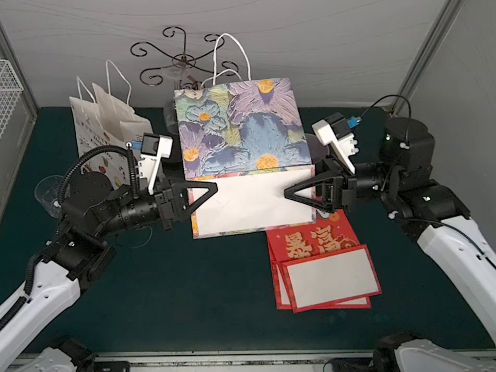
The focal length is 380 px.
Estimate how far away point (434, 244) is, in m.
0.509
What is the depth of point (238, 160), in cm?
62.6
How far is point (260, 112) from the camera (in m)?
0.657
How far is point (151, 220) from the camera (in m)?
0.593
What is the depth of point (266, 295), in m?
0.864
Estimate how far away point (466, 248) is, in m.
0.484
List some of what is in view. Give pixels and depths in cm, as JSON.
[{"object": "red RICH paper bag", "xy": [280, 276], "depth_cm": 87.3}]
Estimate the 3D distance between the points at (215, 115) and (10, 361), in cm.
44.7
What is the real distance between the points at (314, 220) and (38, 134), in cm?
91.0
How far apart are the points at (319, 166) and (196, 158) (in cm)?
20.4
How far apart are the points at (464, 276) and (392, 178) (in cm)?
15.2
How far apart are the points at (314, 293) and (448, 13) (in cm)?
78.5
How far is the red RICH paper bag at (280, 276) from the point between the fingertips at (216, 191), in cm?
36.8
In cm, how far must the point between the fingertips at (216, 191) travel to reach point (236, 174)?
4.2
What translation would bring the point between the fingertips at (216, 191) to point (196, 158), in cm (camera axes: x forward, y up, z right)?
-0.2, 5.3, -3.4
